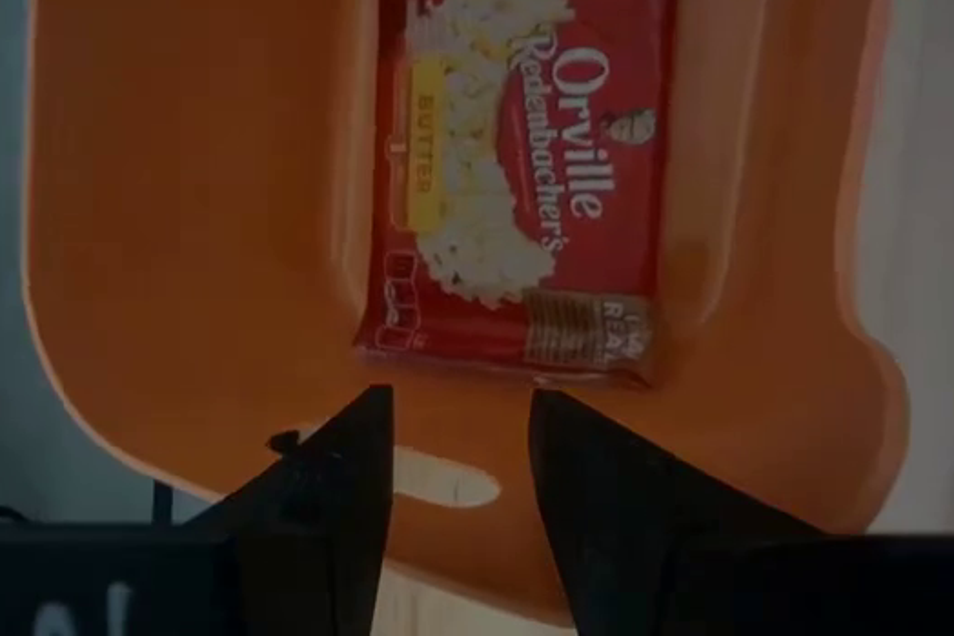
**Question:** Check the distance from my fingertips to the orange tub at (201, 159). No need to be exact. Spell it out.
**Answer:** One hundred twenty-nine millimetres

